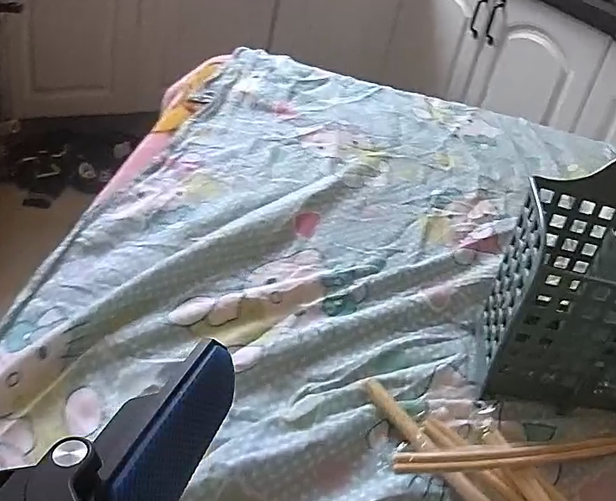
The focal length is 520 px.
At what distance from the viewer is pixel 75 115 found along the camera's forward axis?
141.9 cm

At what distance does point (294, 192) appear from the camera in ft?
1.428

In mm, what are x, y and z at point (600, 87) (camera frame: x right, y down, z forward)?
(571, -325, 873)

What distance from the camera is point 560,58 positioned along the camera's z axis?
3.163 feet

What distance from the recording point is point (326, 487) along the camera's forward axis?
24.2 centimetres

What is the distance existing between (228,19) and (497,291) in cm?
132.3

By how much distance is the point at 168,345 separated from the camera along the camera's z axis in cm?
30.2

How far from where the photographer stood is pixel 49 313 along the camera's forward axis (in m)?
0.295

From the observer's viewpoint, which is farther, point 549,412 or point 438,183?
point 438,183

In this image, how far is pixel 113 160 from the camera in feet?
4.630

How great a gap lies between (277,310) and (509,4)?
1.091 m

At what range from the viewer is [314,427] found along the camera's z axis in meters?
0.265

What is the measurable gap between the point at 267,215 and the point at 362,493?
8.80 inches

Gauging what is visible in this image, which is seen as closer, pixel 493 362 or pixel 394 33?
pixel 493 362

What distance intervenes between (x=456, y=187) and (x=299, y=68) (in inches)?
11.05

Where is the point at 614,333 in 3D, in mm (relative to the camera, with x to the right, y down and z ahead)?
(167, 50, 248)

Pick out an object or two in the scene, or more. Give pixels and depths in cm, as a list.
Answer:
- wrinkled cartoon-print cloth (270, 218): 39.6 cm

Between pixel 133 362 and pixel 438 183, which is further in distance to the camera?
pixel 438 183
